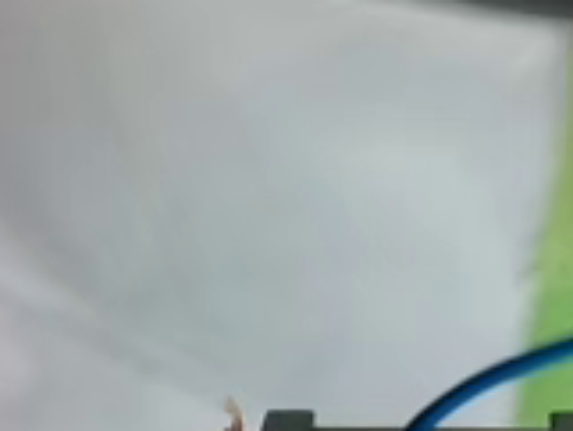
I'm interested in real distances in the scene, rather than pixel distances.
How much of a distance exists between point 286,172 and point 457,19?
9.4cm

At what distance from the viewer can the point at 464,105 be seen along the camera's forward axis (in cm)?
36.5

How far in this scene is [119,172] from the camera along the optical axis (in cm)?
46.6

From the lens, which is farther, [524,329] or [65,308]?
[65,308]

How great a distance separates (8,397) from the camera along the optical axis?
55.9cm

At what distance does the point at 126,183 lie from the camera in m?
0.47

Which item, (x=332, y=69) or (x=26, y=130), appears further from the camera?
(x=26, y=130)

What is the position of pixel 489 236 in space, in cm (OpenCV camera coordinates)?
(7.1, 0.7, 37.3)

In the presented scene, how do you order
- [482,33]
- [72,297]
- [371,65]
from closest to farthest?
1. [482,33]
2. [371,65]
3. [72,297]

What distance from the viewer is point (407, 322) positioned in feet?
1.32

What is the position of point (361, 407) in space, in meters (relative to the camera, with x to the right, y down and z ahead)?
(0.030, 0.078, 0.428)

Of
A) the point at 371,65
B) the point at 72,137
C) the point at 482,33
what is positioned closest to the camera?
the point at 482,33

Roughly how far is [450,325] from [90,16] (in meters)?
0.19

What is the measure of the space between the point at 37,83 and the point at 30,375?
15.2 centimetres

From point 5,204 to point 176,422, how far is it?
126 millimetres

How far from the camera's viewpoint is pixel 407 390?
412 millimetres

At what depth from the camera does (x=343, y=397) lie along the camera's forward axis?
43.2cm

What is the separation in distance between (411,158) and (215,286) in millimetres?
115

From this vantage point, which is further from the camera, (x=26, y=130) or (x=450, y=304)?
(x=26, y=130)

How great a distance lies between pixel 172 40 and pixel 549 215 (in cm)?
16.2

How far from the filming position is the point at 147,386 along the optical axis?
0.50 m

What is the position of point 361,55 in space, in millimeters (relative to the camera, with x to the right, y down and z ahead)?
(26, -56, 382)

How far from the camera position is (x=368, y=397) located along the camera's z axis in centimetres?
42.4
